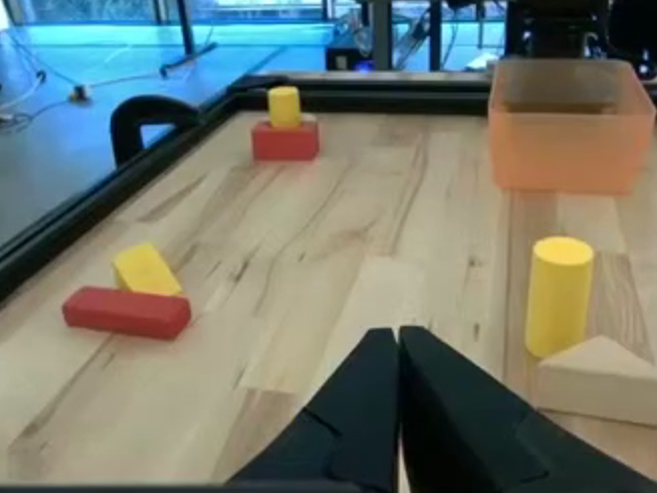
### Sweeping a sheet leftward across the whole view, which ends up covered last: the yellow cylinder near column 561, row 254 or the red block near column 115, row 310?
the red block

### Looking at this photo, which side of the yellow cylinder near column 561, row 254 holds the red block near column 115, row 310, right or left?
left

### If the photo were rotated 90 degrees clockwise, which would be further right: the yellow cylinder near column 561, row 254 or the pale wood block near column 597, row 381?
the yellow cylinder

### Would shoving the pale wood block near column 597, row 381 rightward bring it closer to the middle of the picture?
no

